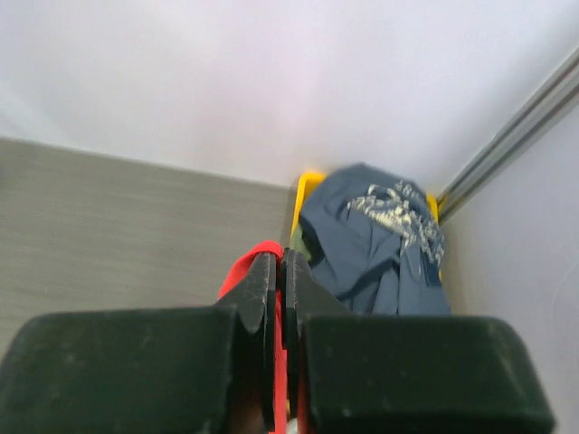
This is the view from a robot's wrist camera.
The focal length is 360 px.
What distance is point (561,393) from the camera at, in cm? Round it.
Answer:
34 centimetres
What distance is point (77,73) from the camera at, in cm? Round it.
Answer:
50 centimetres
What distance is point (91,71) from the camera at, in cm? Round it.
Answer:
49 centimetres
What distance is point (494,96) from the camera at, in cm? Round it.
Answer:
44 centimetres
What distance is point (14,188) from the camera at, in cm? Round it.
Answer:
62 centimetres
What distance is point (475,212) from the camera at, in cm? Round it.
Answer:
54 centimetres
